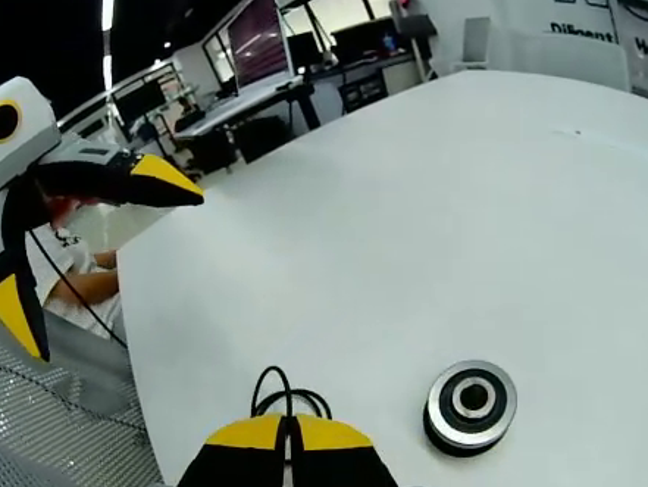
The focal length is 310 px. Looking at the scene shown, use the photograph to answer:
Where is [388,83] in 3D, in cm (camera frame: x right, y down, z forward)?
(50.7, -119.1, 207.5)

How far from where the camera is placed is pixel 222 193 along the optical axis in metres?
0.470

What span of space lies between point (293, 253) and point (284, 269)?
21mm

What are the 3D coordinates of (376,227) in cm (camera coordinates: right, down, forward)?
(4.7, -1.4, 27.1)

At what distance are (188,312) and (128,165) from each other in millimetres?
142

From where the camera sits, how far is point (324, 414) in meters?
0.145

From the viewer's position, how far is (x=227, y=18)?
12.800 ft

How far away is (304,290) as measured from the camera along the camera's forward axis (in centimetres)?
23.1

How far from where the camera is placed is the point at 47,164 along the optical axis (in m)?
0.139

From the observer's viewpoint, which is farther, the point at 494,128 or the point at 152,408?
the point at 494,128

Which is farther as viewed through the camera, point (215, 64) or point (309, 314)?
point (215, 64)

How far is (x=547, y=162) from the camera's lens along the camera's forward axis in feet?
0.926

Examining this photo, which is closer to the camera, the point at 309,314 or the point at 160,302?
the point at 309,314

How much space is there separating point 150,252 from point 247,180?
0.635 ft

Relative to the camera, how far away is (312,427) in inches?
3.64

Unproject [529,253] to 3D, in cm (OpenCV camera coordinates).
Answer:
(15.1, 0.5, 19.2)

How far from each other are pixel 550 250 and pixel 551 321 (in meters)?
0.066

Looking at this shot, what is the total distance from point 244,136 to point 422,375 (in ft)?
8.274

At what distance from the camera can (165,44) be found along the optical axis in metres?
3.868

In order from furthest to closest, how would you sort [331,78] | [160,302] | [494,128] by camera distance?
[331,78]
[494,128]
[160,302]

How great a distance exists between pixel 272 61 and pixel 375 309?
61.8 cm

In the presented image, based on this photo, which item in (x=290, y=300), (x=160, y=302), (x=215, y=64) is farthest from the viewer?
(x=215, y=64)

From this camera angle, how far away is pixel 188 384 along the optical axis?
18.1cm
